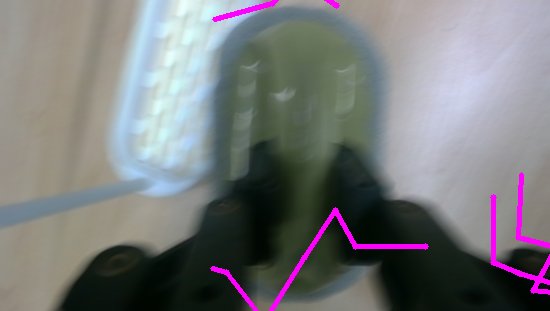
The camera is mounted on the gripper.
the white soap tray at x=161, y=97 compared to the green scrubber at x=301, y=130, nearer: green scrubber
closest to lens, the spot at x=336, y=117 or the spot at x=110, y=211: spot at x=336, y=117
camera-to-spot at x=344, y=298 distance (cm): 17.9
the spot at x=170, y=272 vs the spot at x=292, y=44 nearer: spot at x=170, y=272
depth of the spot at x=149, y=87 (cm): 18.2
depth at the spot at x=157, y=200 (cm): 20.3
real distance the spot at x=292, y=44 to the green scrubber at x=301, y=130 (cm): 2.9
